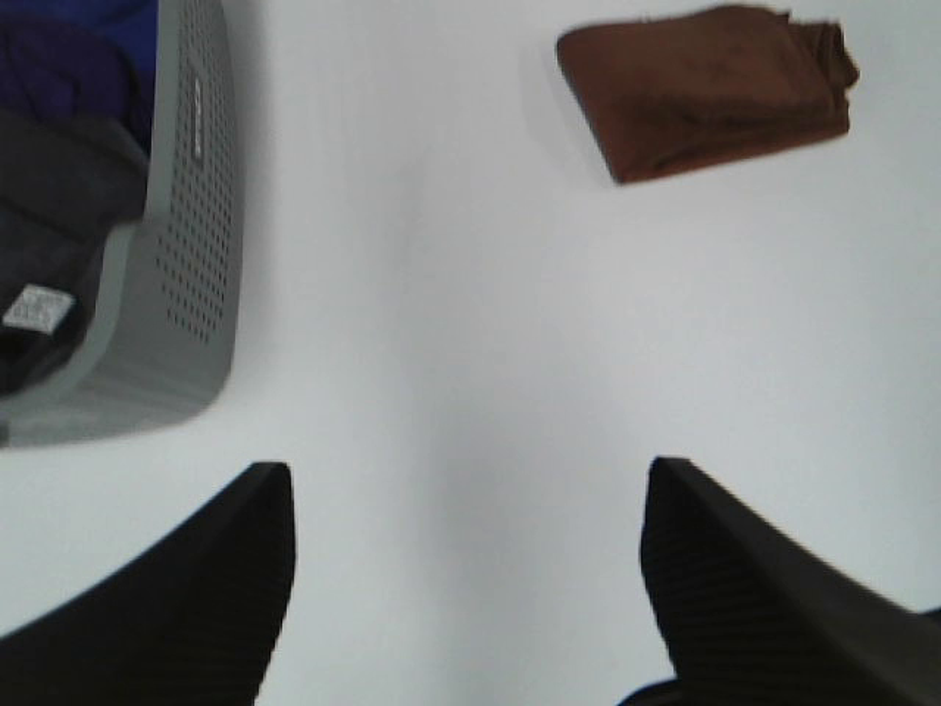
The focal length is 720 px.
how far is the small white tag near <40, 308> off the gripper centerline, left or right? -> left by 254 mm
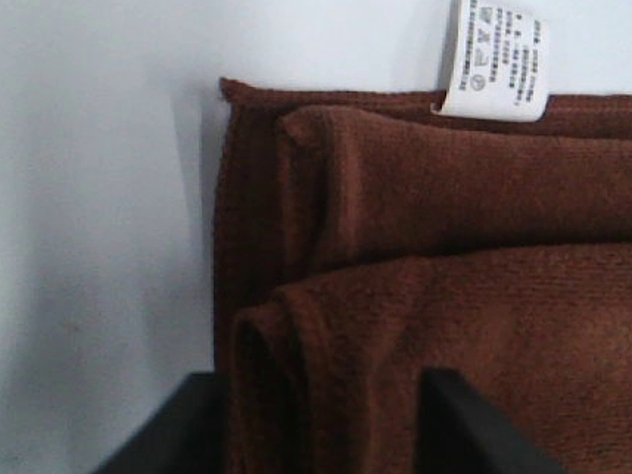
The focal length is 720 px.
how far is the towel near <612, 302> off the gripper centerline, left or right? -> right by 64 mm
